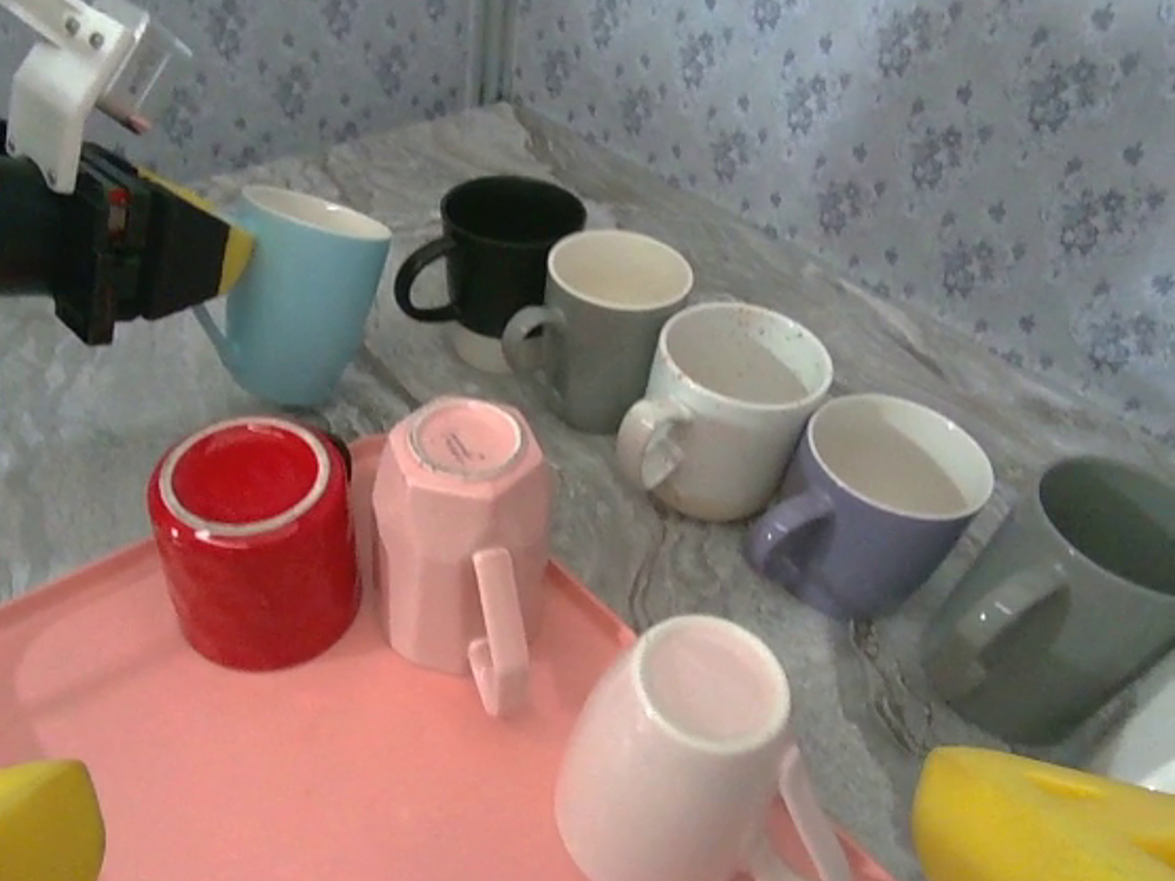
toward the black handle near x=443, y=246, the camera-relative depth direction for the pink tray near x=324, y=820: farther
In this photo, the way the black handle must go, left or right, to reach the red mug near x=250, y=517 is left.
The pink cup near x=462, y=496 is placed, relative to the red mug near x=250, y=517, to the right in this shot.
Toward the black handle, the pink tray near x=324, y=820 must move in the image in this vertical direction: up.
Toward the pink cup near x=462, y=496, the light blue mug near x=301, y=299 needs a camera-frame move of 8.9cm to the right, 10.1cm down and 11.6cm back.
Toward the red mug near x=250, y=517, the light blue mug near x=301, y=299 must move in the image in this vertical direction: down.
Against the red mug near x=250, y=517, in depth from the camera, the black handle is farther.
